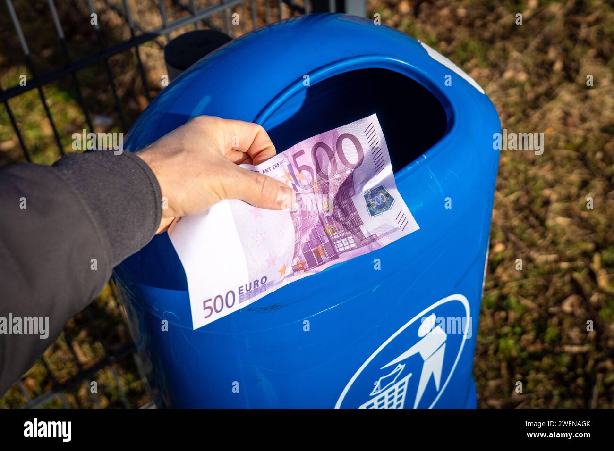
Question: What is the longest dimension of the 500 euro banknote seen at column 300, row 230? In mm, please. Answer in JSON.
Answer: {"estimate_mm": 161}

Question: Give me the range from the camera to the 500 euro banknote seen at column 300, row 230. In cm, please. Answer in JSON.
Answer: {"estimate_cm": 62.6}

